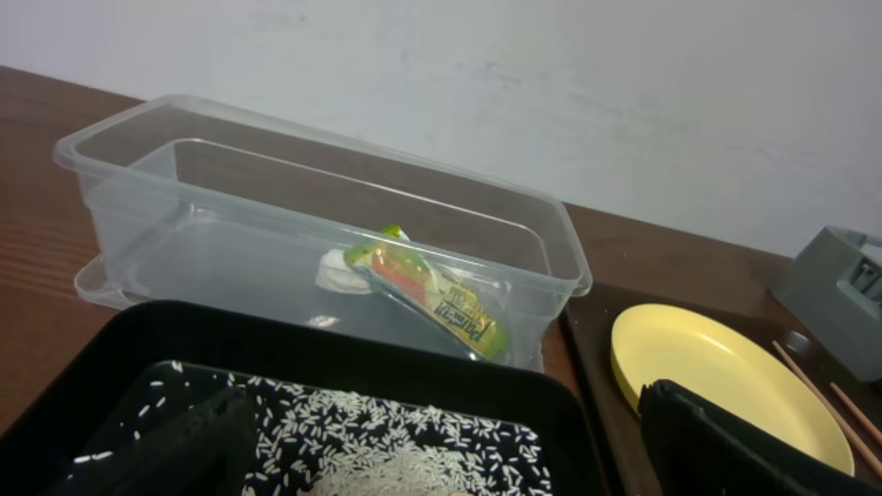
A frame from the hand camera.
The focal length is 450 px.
Q: I want to know how far the plate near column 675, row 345 is from the camera. Report lengths in m. Roughly is fine. Reply in plain English.
A: Roughly 0.41 m from the viewpoint.
Q: I want to know how far the chopstick near column 852, row 436 is from the camera. Report lengths in m. Roughly is fine. Reply in plain English.
A: Roughly 0.37 m from the viewpoint.
Q: How should I move — left/right, up/down — so the gripper aims at the chopstick near column 852, row 436, in m? Roughly is fine. Reply in plain English.
A: That's 0.34 m right and 0.23 m down.
Q: The plate is on the left or the right of the end effector? Reply in plain English.
A: It's right for the plate.
